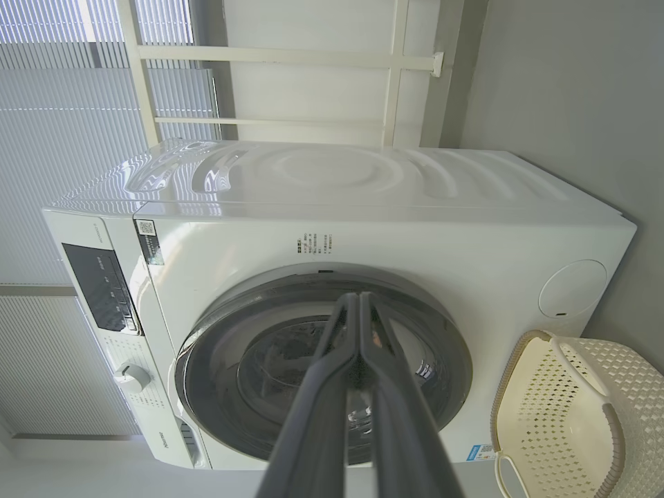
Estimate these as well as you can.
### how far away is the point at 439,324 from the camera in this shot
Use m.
0.423 m

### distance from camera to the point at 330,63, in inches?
38.2 in

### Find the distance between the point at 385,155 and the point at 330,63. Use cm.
50.7 cm

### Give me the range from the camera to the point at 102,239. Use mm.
434 mm

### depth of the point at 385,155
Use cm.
62.9 cm

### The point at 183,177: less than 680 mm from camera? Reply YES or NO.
YES

